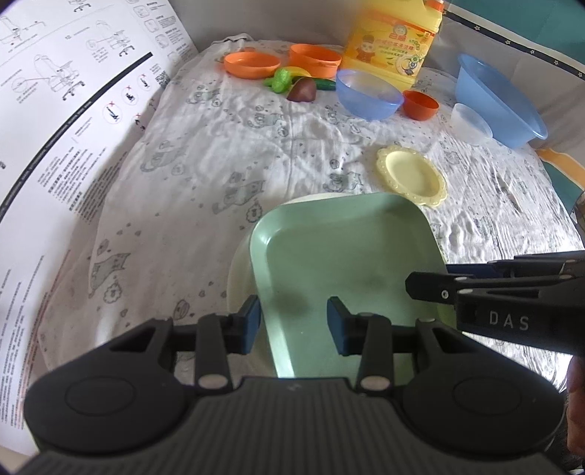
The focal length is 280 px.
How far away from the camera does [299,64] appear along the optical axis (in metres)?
0.397

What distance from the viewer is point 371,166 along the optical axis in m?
0.305

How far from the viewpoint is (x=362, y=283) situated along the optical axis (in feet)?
0.585

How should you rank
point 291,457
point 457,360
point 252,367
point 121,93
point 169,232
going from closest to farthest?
point 291,457 < point 457,360 < point 252,367 < point 169,232 < point 121,93

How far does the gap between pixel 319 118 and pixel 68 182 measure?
31.7 centimetres

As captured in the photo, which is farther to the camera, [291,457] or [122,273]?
[122,273]

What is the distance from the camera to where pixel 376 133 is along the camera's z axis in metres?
0.348

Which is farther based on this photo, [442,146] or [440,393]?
[442,146]

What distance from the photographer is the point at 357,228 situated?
19.9 centimetres

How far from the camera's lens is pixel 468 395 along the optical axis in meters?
0.048

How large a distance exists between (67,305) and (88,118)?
21.9 cm

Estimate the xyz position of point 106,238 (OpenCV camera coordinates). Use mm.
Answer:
(-164, 2, 204)

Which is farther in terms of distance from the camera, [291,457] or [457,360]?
[457,360]

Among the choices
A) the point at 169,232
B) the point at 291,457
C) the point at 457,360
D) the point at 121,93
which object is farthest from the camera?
the point at 121,93

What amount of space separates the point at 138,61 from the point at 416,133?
1.493ft

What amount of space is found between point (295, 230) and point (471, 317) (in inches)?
5.00

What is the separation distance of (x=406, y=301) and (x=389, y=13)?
450 mm

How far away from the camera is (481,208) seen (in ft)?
1.026

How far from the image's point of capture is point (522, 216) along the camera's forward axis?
0.329 m

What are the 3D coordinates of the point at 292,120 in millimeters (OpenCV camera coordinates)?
(0, -150, 331)

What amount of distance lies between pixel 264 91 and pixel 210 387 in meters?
0.392

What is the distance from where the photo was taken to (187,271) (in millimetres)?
204

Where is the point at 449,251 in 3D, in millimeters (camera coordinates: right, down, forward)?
(164, 15, 257)
